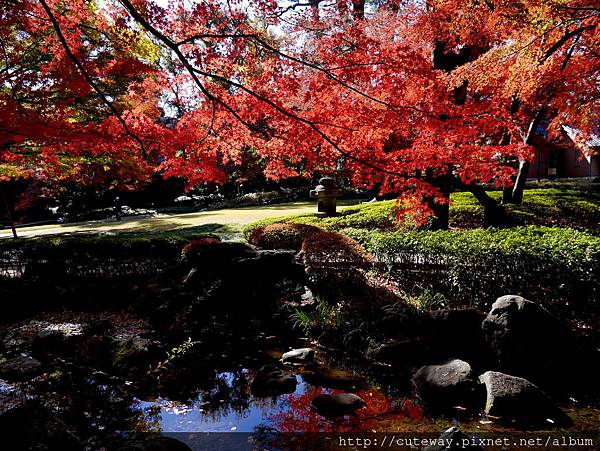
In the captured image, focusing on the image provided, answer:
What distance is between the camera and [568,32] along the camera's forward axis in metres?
7.67

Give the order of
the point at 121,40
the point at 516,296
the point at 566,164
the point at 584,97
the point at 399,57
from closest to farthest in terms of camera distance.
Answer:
1. the point at 516,296
2. the point at 399,57
3. the point at 121,40
4. the point at 584,97
5. the point at 566,164

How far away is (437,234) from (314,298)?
305cm

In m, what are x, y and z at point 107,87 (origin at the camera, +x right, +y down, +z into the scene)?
(-6.15, -4.41, 11.97)

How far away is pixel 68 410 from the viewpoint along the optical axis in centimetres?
469

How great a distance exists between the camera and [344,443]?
3.99 meters

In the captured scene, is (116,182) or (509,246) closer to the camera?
(509,246)

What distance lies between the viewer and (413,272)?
798cm

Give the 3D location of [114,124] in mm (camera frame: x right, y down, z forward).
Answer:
(-4492, -2446, 9078)

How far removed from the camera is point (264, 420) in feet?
15.0

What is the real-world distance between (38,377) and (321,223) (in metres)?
8.47

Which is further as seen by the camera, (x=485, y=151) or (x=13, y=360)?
(x=485, y=151)

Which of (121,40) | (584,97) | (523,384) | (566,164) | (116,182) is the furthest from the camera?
(566,164)

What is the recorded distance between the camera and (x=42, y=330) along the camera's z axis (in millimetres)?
7816

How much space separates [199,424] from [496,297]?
18.0 ft

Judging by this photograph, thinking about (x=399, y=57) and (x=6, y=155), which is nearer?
(x=399, y=57)

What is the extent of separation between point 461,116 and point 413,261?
3.42m

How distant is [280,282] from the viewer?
8.96 m

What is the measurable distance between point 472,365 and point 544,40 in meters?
6.86

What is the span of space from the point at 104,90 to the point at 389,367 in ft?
38.8

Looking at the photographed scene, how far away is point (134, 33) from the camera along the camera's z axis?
29.8 ft

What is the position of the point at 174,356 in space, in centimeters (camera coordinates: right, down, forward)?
(-191, 199, 570)

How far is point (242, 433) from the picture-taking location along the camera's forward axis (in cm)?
431
